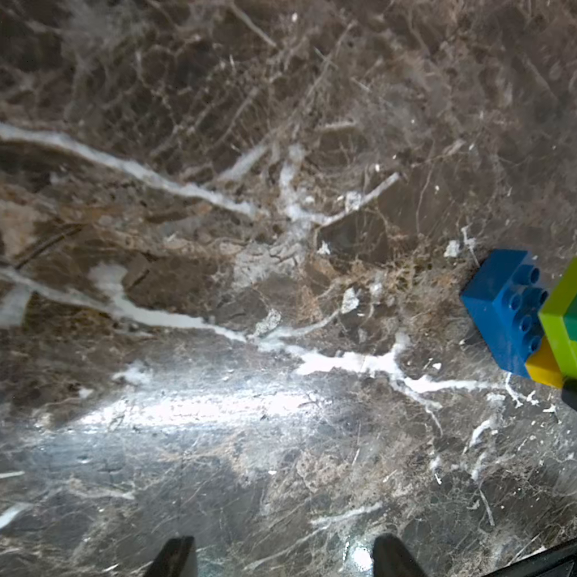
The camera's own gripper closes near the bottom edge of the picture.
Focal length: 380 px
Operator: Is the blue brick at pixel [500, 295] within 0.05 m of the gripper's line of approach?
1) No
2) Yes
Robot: 1)
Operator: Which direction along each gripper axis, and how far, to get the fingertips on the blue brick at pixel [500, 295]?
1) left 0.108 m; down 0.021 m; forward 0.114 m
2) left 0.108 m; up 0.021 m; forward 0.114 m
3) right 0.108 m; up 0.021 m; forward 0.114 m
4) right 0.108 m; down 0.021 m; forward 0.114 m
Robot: 3)
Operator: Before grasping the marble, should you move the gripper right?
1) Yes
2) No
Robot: 2)
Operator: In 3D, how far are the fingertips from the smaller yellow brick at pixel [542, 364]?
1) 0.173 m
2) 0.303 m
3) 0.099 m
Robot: 1)
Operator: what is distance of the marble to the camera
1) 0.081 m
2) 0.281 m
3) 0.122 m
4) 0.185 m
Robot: 3)
